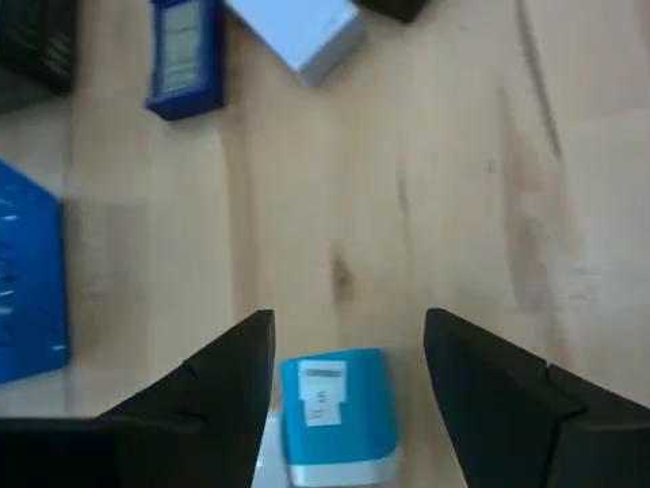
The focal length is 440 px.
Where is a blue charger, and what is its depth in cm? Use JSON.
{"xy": [187, 90], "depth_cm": 19.6}
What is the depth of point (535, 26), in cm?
16.6
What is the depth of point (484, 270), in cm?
15.2
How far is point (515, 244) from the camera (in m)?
0.151
